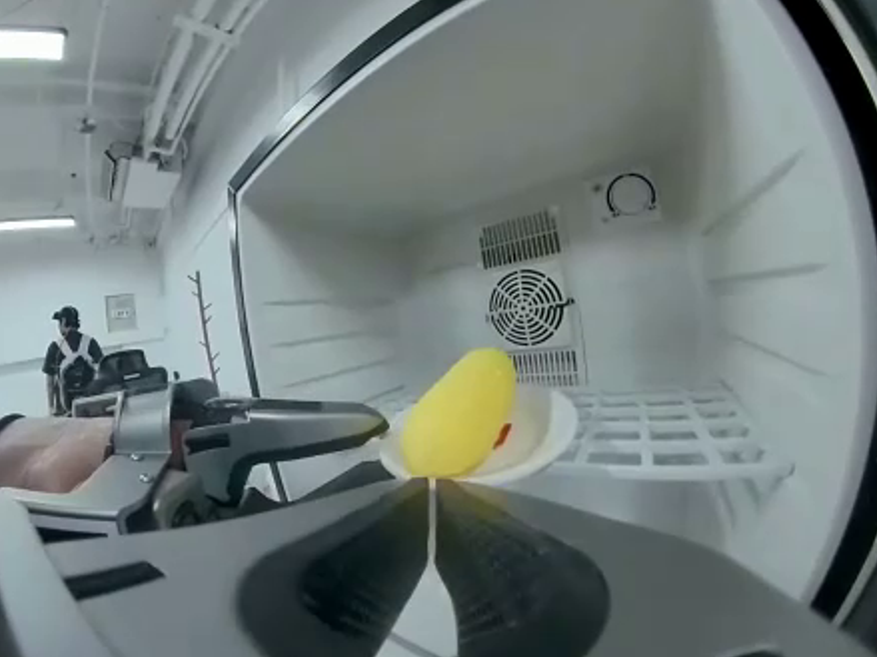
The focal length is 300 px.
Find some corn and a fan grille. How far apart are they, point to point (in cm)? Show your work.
Corn: at (458, 410), depth ≈ 14.2 cm
Fan grille: at (526, 304), depth ≈ 30.7 cm
Gap across the image ≈ 10.7 cm
Depth gap = 30.7 - 14.2 = 16.5 cm
Total distance = sqrt(gap across the image^2 + depth gap^2) = sqrt(10.7^2 + 16.5^2) = 19.7 cm
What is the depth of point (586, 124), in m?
0.19
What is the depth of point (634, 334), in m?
0.26
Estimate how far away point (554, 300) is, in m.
0.29
